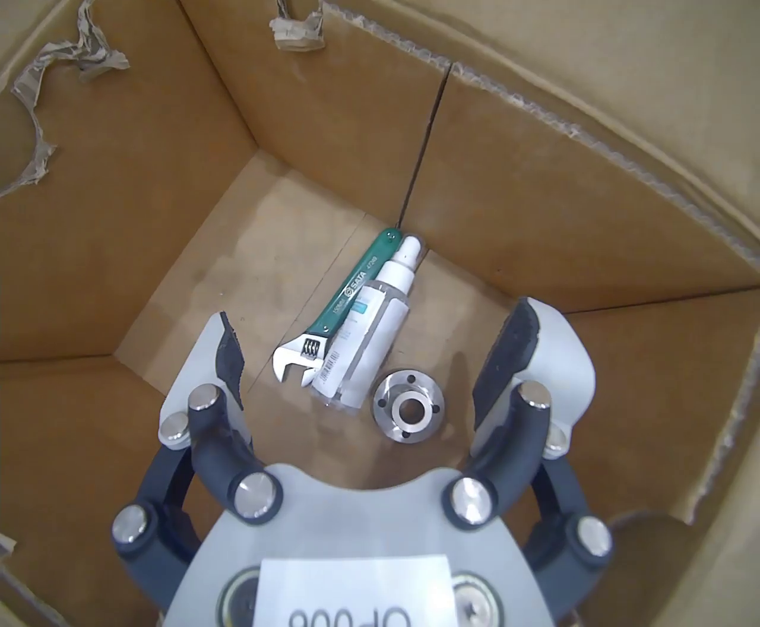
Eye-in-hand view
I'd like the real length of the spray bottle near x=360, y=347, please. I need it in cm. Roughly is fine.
14cm.
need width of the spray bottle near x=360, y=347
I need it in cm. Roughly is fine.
4cm.
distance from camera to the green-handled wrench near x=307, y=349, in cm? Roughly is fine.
23cm.
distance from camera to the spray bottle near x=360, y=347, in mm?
195mm.
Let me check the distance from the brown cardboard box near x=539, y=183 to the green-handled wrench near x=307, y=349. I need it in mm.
186mm.
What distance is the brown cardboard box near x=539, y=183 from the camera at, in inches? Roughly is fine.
5in.
